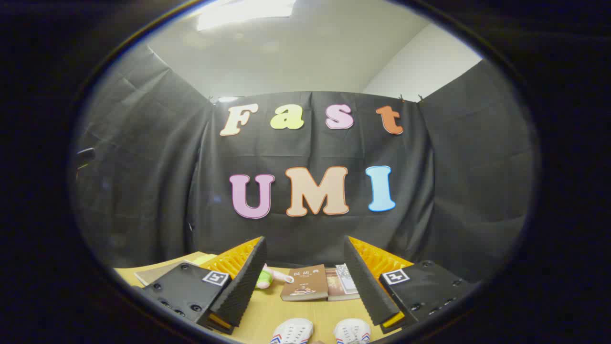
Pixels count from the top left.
Along the camera's viewing axis, the spot at (338, 111) is 1049 mm out.
The real-world distance between the spot at (214, 244) and the spot at (381, 101) is approximately 1807 mm.
Measured point to point, the spot at (283, 222) and the spot at (382, 208) are 614 mm apart.
From where the picture was taken, the spot at (381, 101) is about 1061 mm away.
